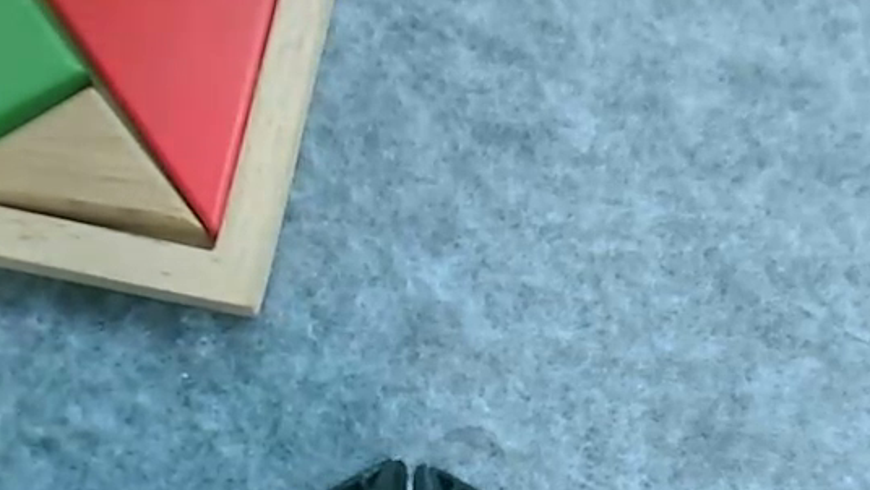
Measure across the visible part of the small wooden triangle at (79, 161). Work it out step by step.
Actual span ≈ 2.4 cm
Opposite edges: (68, 217), (95, 90)
Span in the image = sqrt((95 - 68)^2 + (217 - 90)^2) = 130 px
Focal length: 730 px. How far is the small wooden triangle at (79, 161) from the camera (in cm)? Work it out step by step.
Depth = focal length * actual span / span in the image = 730 * 2.4 / 130 = 13.5 cm
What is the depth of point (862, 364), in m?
0.159
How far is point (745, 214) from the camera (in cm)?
16.3
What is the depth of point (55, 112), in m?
0.135
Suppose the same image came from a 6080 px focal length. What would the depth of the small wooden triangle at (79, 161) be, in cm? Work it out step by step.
Depth = focal length * actual span / span in the image = 6080 * 2.4 / 130 = 112.2 cm
